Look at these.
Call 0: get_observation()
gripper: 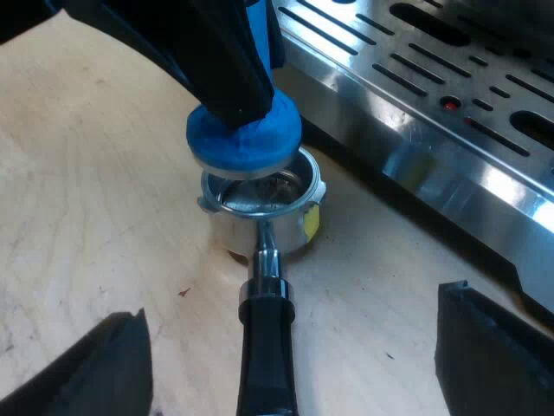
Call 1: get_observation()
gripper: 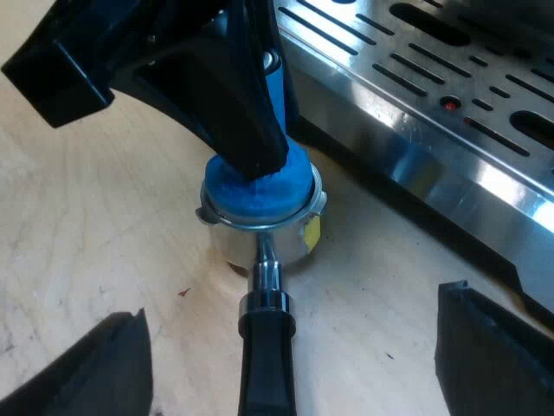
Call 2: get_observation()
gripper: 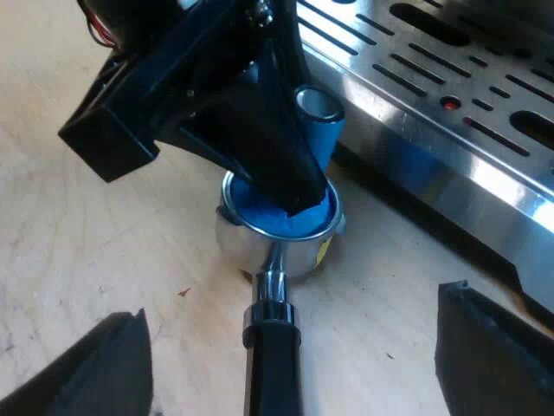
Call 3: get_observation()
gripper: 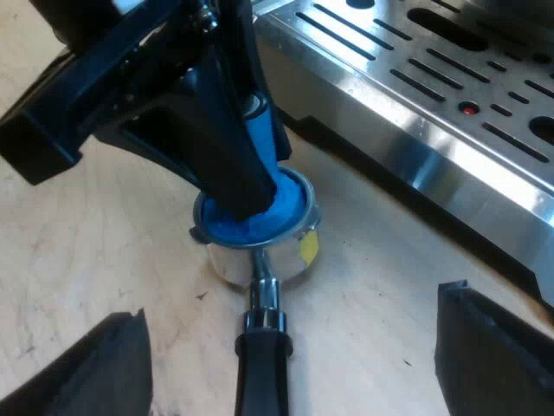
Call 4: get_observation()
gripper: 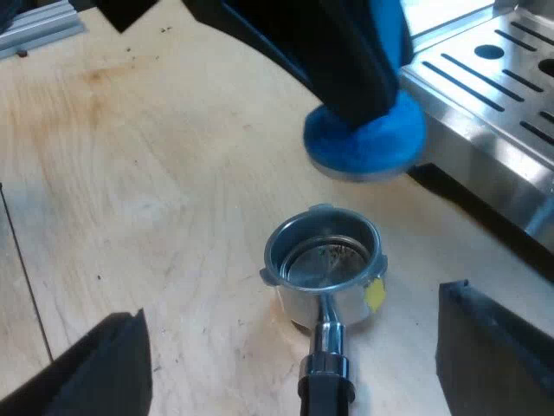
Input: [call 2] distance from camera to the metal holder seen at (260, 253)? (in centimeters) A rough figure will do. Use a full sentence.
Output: Along the camera's viewing axis, the metal holder seen at (260, 253) is 24 cm out.
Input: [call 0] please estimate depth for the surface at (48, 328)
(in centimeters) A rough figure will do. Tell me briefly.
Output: The depth of the surface at (48, 328) is 25 cm.
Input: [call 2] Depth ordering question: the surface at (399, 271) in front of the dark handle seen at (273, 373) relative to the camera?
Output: No.
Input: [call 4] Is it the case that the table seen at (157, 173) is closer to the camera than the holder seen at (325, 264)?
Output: No.
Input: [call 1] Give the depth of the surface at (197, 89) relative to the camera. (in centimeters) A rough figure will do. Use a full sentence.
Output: The camera sees the surface at (197, 89) at a depth of 19 cm.
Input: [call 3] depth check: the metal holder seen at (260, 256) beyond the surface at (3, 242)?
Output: No.
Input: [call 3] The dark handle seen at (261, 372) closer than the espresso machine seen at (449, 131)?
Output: Yes.
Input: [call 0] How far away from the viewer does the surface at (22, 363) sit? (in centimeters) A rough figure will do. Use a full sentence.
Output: The image puts the surface at (22, 363) at a depth of 24 cm.
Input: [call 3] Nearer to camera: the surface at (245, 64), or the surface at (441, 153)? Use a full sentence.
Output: In the comparison between the surface at (245, 64) and the surface at (441, 153), the closer to the camera is the surface at (245, 64).
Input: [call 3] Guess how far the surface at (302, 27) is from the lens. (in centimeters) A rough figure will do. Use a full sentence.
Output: The surface at (302, 27) lies at roughly 32 cm from the camera.
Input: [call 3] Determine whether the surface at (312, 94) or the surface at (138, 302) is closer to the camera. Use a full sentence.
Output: Between the surface at (312, 94) and the surface at (138, 302), the one that comes first in depth is the surface at (138, 302).
